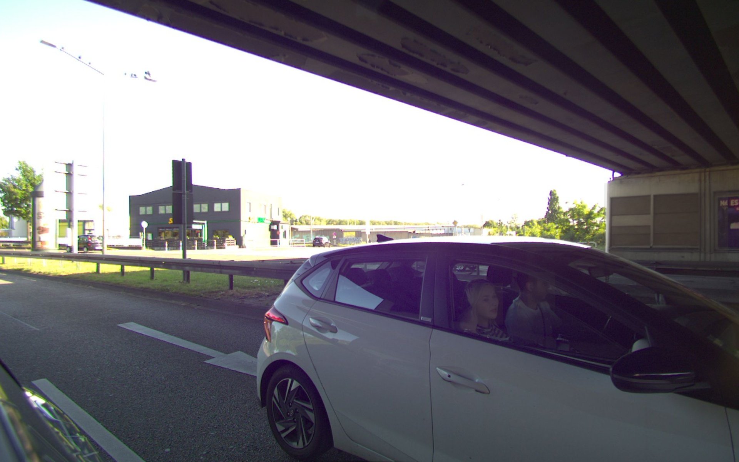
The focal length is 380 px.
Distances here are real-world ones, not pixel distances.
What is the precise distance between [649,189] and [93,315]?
2453 cm

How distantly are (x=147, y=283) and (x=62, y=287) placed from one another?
3.27m

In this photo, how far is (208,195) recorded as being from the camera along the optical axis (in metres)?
49.1

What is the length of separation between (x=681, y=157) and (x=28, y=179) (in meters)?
58.0

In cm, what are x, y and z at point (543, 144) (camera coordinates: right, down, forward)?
(714, -330, 1527)

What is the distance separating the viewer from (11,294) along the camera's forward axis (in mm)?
10454

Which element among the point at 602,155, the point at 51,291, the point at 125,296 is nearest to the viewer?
the point at 125,296

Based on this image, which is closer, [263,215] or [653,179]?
[653,179]

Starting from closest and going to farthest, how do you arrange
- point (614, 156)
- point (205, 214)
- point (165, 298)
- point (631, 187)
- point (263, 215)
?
1. point (165, 298)
2. point (614, 156)
3. point (631, 187)
4. point (205, 214)
5. point (263, 215)

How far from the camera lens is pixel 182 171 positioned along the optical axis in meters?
11.1

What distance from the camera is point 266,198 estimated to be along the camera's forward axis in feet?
176

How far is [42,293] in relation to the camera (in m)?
10.6

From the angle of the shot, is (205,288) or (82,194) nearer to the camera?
(205,288)

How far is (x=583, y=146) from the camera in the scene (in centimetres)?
1548

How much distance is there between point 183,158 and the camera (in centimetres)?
1117

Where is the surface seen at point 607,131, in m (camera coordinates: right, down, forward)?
(8.64, -3.39, 13.64)

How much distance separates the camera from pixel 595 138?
16.3m

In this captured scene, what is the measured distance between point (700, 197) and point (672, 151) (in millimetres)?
4339

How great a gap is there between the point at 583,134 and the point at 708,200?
9.21 metres

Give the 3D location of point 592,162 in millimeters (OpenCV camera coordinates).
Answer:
(11230, -3231, 18894)

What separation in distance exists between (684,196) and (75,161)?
32183mm

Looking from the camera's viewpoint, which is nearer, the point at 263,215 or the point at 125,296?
the point at 125,296

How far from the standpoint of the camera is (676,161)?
20.3 meters
